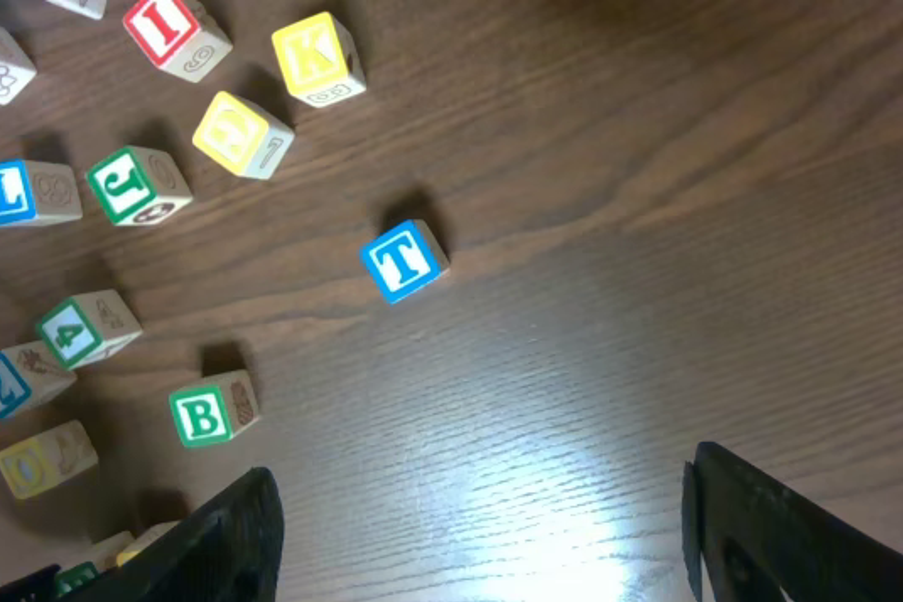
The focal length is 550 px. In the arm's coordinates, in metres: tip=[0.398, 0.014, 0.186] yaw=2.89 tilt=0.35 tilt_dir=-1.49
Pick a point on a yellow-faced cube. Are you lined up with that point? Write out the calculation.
Yellow-faced cube: pixel (243, 137)
Going straight down, the gripper lands at: (516, 332)
Gap right in the picture ≈ -0.129 m
Gap up in the picture ≈ 0.096 m
Picture right, in the arm's axes = (cos(yaw), sin(yaw)) = (cos(2.89), sin(2.89)) = (-0.969, 0.249)
Picture up, in the arm's axes = (-sin(yaw), cos(yaw)) = (-0.249, -0.969)
Move = gap right × picture right + gap up × picture up = -0.129 × (-0.969, 0.249) + 0.096 × (-0.249, -0.969) = (0.101, -0.125) m
Goal = tip + move = (0.398, 0.014) + (0.101, -0.125) = (0.499, -0.111) m
Distance to move = √(0.101² + (-0.125)²) = 0.161 m
Lined up (within 0.02 m)? 0.161 ≥ 0.02, so no
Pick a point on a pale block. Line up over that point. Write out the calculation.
Pale block: pixel (22, 378)
Going straight down, the gripper lands at: (516, 332)
Gap right in the picture ≈ -0.264 m
Gap up in the picture ≈ -0.028 m
Picture right, in the arm's axes = (cos(yaw), sin(yaw)) = (cos(2.89), sin(2.89)) = (-0.969, 0.249)
Picture up, in the arm's axes = (-sin(yaw), cos(yaw)) = (-0.249, -0.969)
Move = gap right × picture right + gap up × picture up = -0.264 × (-0.969, 0.249) + (-0.028) × (-0.249, -0.969) = (0.263, -0.039) m
Goal = tip + move = (0.398, 0.014) + (0.263, -0.039) = (0.661, -0.025) m
Distance to move = √(0.263² + (-0.039)²) = 0.266 m
Lined up already (within 0.02 m)? 0.266 ≥ 0.02, so no
